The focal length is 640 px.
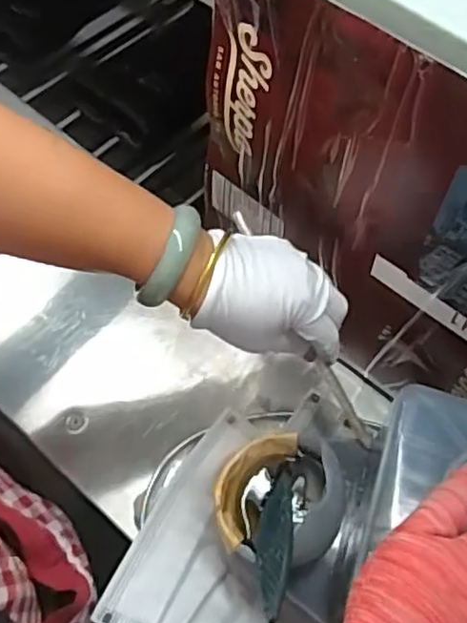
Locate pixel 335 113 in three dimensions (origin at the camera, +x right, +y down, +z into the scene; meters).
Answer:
(0.064, -0.125, 0.388)

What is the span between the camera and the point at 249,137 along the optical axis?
18.30 inches

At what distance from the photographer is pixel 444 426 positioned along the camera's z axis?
369 mm

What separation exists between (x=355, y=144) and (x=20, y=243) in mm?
212

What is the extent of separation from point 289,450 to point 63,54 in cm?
59.4

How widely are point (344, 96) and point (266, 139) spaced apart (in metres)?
0.09

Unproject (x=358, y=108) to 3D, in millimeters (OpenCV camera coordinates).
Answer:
(76, -123, 371)

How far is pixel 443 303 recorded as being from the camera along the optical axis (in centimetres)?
42.7

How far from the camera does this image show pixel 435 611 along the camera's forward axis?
11.43 inches

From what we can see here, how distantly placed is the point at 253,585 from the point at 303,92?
1.129ft

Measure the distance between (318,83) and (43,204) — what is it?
17.8 centimetres

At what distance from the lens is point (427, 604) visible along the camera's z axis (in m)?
0.29

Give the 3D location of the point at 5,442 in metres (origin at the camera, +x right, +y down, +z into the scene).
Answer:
(-0.185, 0.103, 0.559)

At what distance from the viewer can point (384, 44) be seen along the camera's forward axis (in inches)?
12.99

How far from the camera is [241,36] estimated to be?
16.08 inches

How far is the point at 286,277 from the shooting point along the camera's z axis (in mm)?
414

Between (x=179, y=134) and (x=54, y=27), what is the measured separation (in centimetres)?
25.2

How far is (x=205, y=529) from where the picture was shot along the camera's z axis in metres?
0.50
